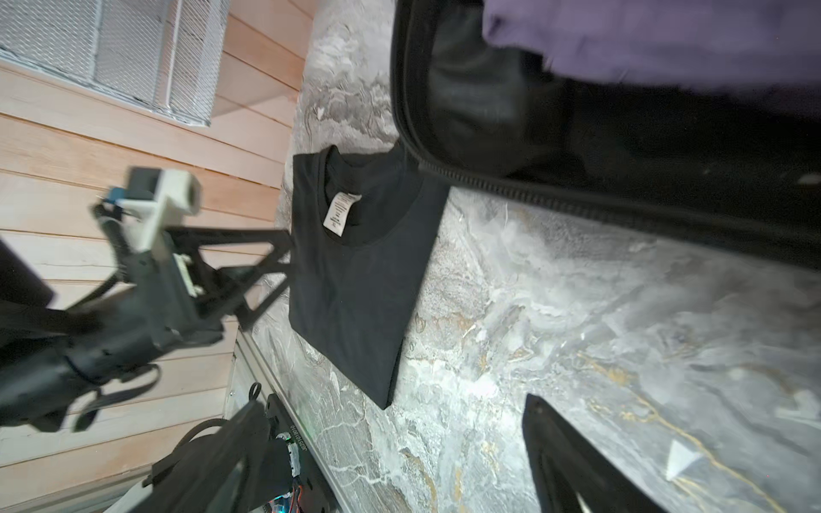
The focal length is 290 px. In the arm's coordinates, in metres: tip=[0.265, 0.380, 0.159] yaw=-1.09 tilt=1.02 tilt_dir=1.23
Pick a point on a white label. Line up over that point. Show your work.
White label: pixel (343, 200)
Going straight down, the gripper lands at: (541, 365)
Offset right in the image ≈ -0.168 m
Offset up in the image ≈ 0.142 m
Image right, in the arm's axes = (cos(yaw), sin(yaw)) = (cos(-1.09), sin(-1.09)) = (0.462, -0.887)
Image up, in the arm's axes = (-sin(yaw), cos(yaw)) = (0.887, 0.462)
Move = offset right × image right + offset up × image up = -0.168 × (0.462, -0.887) + 0.142 × (0.887, 0.462) = (0.048, 0.215) m
Goal = tip + move = (0.265, 0.380) + (0.048, 0.215) = (0.313, 0.595) m
Distance to move = √(0.048² + 0.215²) = 0.220 m
Already lined up (within 0.02 m)? 0.220 ≥ 0.02, so no
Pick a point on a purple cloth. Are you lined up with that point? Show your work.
Purple cloth: pixel (716, 47)
Going straight down, the gripper lands at: (541, 365)
Offset right in the image ≈ 0.091 m
Offset up in the image ≈ 0.112 m
Image right, in the arm's axes = (cos(yaw), sin(yaw)) = (cos(-1.09), sin(-1.09)) = (0.462, -0.887)
Image up, in the arm's axes = (-sin(yaw), cos(yaw)) = (0.887, 0.462)
Move = offset right × image right + offset up × image up = 0.091 × (0.462, -0.887) + 0.112 × (0.887, 0.462) = (0.141, -0.029) m
Goal = tip + move = (0.265, 0.380) + (0.141, -0.029) = (0.406, 0.351) m
Distance to move = √(0.141² + (-0.029)²) = 0.144 m
Lined up (within 0.02 m)? 0.144 ≥ 0.02, so no
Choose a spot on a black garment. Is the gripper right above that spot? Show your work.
Black garment: pixel (360, 271)
Going straight down, the gripper lands at: (541, 365)
Offset right in the image ≈ -0.164 m
Offset up in the image ≈ 0.072 m
Image right, in the arm's axes = (cos(yaw), sin(yaw)) = (cos(-1.09), sin(-1.09)) = (0.462, -0.887)
Image up, in the arm's axes = (-sin(yaw), cos(yaw)) = (0.887, 0.462)
Move = offset right × image right + offset up × image up = -0.164 × (0.462, -0.887) + 0.072 × (0.887, 0.462) = (-0.012, 0.179) m
Goal = tip + move = (0.265, 0.380) + (-0.012, 0.179) = (0.253, 0.559) m
Distance to move = √((-0.012)² + 0.179²) = 0.179 m
Lined up (within 0.02 m)? 0.179 ≥ 0.02, so no
